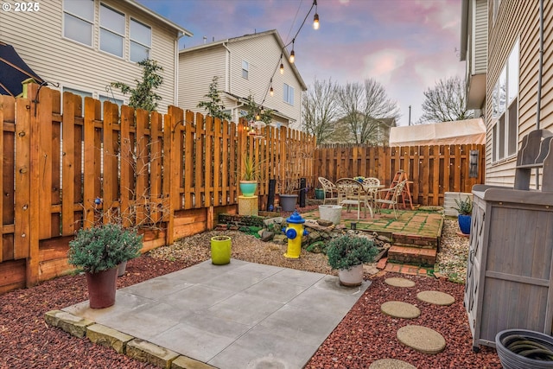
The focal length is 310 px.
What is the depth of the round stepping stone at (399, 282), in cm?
351.0
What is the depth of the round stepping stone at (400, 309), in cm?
277.7
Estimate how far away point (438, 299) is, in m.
3.049
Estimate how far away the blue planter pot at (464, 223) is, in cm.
535.5
